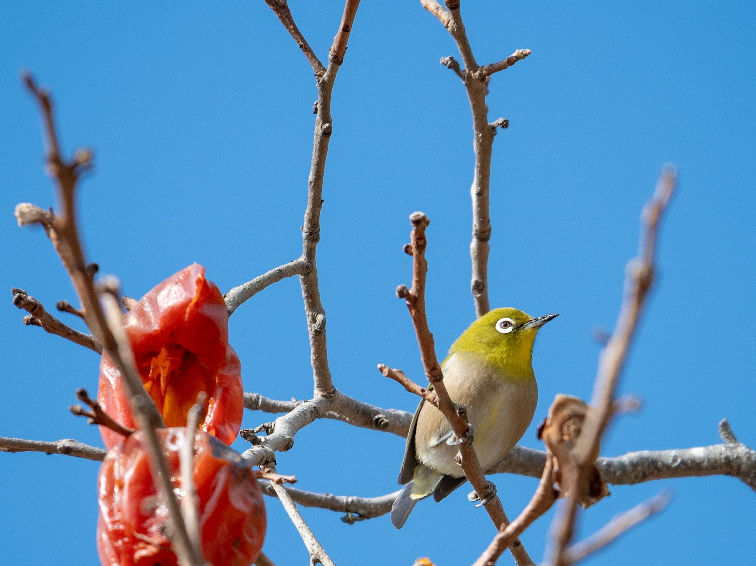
(1) I'd like to know the width of the shriveled red persimmon @ (179, 357). Roughly is fine.
Solution: 64 mm
